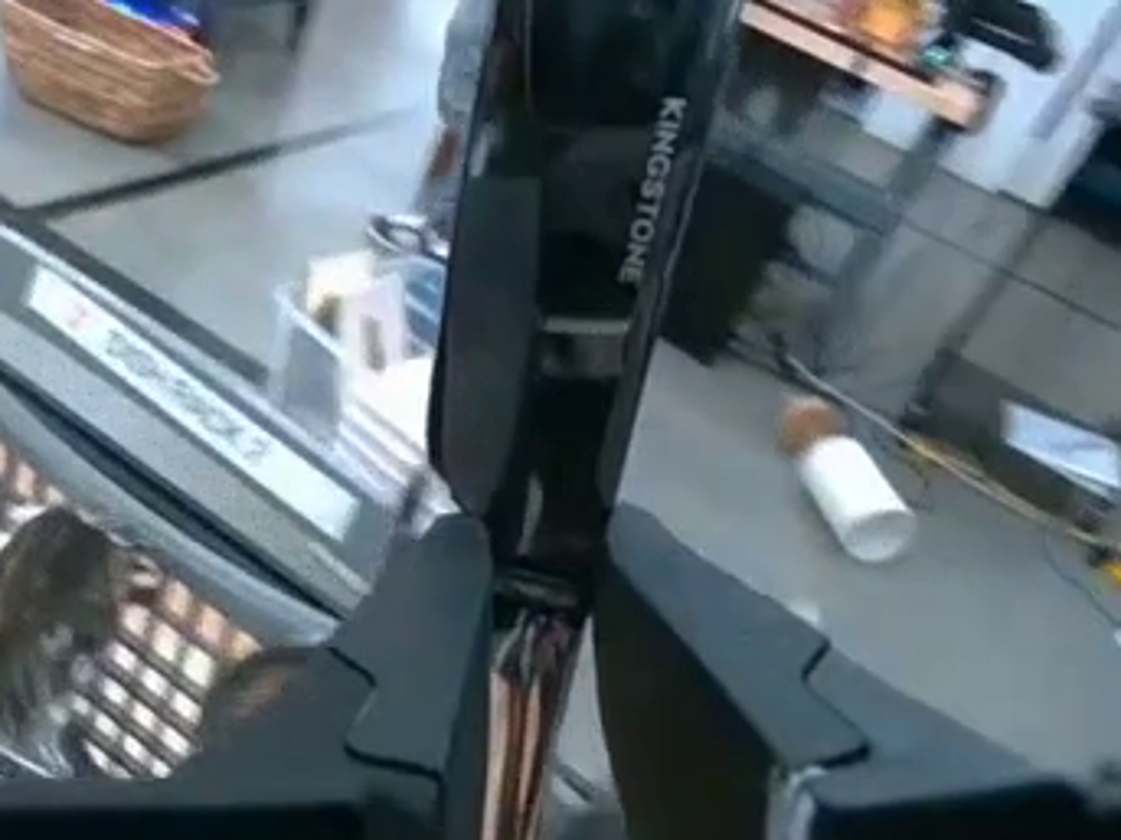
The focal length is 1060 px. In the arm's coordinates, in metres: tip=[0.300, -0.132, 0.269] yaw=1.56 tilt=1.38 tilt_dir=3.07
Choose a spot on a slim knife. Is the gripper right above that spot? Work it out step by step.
Slim knife: at (573, 201)
Spot straight below the gripper: (538, 571)
Gap right in the picture: about -0.009 m (as if seen from straight overhead; perspective puts the point's pixel right of the landing spot)
Gap up in the picture: about 0.007 m
Picture right, in the arm's axes = (cos(yaw), sin(yaw)) = (cos(1.56), sin(1.56)) = (0.011, 1.000)
Picture up, in the arm's axes = (-sin(yaw), cos(yaw)) = (-1.000, 0.011)
Move = gap right * picture right + gap up * picture up = -0.009 * (0.011, 1.000) + 0.007 * (-1.000, 0.011) = (-0.007, -0.009) m
Target = tip + move = (0.300, -0.132) + (-0.007, -0.009) = (0.293, -0.141) m
Length of the move = sqrt((-0.007)^2 + (-0.009)^2) = 0.011 m
Lined up (within 0.02 m)? 0.011 < 0.02, so yes
